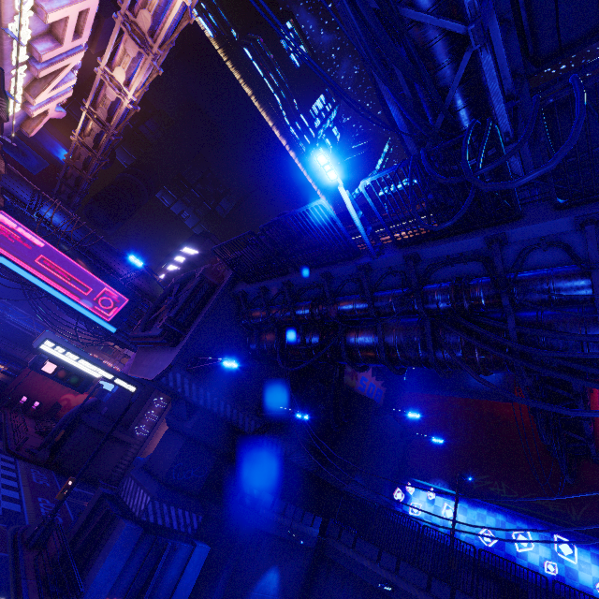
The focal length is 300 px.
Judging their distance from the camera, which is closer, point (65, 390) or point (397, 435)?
point (397, 435)

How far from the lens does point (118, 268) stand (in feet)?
91.1

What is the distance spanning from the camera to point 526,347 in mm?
6414

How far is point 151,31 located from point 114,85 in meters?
6.09

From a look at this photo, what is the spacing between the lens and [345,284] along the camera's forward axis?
33.3 ft

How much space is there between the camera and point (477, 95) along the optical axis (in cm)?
671

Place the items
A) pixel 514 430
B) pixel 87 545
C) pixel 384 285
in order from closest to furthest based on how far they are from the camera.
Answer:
1. pixel 384 285
2. pixel 87 545
3. pixel 514 430

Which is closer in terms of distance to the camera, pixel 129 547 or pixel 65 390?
pixel 129 547

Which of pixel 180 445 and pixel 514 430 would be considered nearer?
pixel 180 445

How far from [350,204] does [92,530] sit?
49.3 feet

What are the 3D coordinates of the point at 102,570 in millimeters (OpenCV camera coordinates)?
(-6558, 9019, 9969)

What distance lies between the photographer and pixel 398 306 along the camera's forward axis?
8789mm

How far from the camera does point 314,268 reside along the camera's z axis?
1072 centimetres

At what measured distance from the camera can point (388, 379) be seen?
2823 cm

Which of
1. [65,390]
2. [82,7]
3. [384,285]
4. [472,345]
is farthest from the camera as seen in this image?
[65,390]

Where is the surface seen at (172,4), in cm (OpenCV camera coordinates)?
(-701, -1631, 1655)

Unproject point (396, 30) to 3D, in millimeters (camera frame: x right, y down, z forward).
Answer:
(1851, -5141, 5723)

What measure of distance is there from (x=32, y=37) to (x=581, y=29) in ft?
74.6

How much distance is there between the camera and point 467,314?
7785mm

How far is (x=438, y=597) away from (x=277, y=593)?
756 cm

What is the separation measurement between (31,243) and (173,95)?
6956cm

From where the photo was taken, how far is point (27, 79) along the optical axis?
17.1 m

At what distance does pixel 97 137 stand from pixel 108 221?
37.3 m
